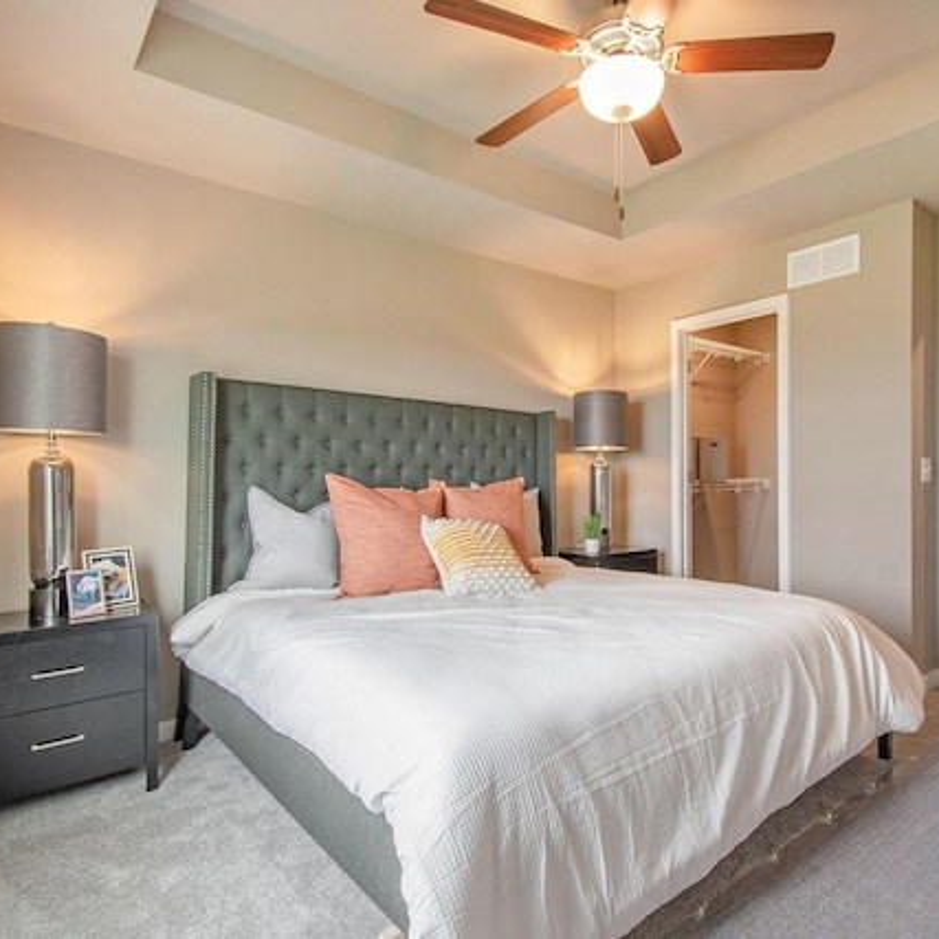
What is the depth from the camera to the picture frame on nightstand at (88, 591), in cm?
230.1
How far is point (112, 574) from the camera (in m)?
2.498
